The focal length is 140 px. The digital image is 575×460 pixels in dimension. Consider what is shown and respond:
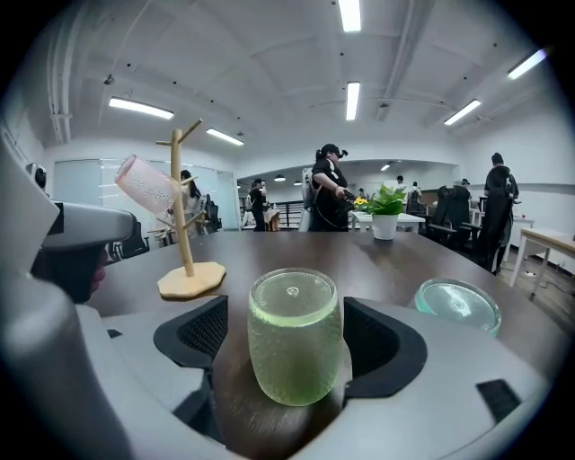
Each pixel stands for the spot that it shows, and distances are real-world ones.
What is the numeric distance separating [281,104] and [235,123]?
148.9 cm

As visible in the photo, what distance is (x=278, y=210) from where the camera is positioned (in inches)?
158.93

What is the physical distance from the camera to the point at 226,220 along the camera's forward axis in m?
4.556

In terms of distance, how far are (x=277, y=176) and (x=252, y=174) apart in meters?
1.214

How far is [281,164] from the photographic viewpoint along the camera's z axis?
168.50 inches

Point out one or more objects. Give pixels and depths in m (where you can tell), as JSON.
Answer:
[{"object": "potted plant", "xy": [386, 211], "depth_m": 0.423}, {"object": "pink cup", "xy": [148, 184]}, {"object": "teal cup", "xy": [457, 306]}, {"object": "green cup", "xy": [296, 337]}, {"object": "wooden mug tree", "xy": [184, 225], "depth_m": 0.248}]

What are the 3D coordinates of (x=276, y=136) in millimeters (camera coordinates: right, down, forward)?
(-304, -3179, 4001)

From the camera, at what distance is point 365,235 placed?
54.7cm

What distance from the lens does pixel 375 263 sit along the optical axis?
30.0 cm

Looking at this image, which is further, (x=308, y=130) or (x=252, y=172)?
(x=252, y=172)

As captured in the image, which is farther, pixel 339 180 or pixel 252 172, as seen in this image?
pixel 252 172

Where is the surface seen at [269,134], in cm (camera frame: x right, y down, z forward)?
(-55.5, -330.4, 404.8)

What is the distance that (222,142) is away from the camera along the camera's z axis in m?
3.958

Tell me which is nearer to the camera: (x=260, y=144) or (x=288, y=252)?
(x=288, y=252)

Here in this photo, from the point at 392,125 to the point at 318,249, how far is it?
198.76 inches

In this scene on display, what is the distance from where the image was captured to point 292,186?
5.789 metres

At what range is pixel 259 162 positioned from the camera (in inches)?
176.24

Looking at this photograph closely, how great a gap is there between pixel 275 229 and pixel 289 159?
93.78 inches
